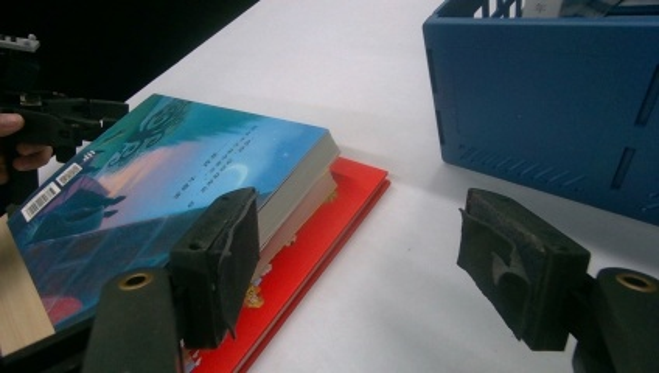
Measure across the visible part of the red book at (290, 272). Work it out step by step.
Physical size ≈ 2.7 cm
Opposite edges: (273, 260), (310, 288)
Size in the image = sqrt((310 - 273)^2 + (288 - 260)^2) = 46 px
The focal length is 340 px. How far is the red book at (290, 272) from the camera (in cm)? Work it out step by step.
Distance = focal length * physical size / size in the image = 340 * 2.7 / 46 = 20.0 cm
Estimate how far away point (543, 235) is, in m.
0.071
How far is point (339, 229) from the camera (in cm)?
19.4
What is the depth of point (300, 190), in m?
0.191
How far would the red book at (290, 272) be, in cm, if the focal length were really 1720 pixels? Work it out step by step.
Distance = focal length * physical size / size in the image = 1720 * 2.7 / 46 = 101.0 cm
